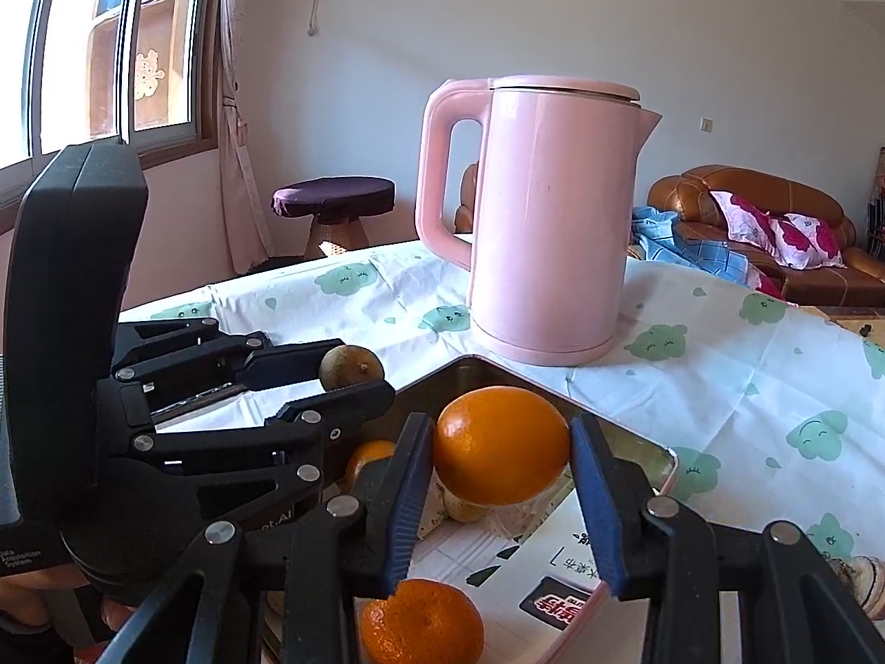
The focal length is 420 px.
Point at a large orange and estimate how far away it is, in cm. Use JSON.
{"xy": [503, 439], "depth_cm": 10.7}
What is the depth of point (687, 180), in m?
2.37
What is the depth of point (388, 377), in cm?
31.6
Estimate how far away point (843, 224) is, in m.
2.53
